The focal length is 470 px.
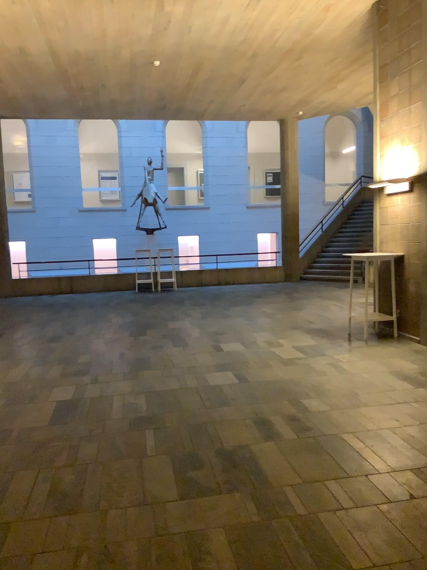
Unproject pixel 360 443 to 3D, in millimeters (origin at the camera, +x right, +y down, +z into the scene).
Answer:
(1050, 1167, 3365)

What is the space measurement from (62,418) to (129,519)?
1.61 meters

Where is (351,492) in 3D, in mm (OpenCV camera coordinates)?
(806, 1237, 2750)

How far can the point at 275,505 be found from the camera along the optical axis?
2.64 metres

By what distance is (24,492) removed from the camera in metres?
2.86

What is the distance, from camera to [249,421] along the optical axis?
3.84 metres

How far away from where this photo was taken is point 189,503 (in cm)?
269

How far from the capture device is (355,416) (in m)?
3.84

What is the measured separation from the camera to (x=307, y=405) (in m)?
4.12

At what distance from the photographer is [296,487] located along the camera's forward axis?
281 cm

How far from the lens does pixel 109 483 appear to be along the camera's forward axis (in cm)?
293

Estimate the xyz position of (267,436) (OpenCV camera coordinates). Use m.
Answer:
(0.41, 1.17, 3.53)

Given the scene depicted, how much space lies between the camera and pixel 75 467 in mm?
3137

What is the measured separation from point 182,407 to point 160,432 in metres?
0.52
